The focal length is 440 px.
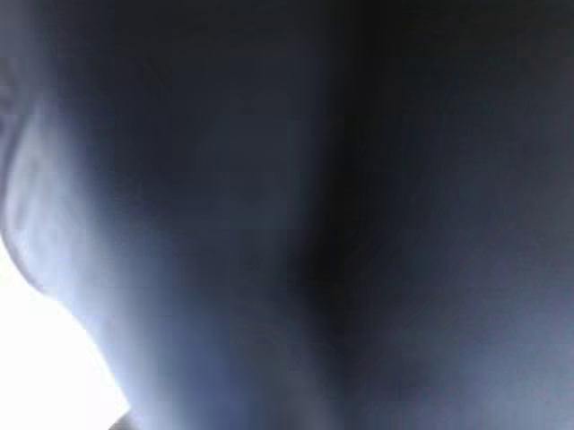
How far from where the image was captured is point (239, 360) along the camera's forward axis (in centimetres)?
4.9

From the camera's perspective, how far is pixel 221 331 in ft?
0.164
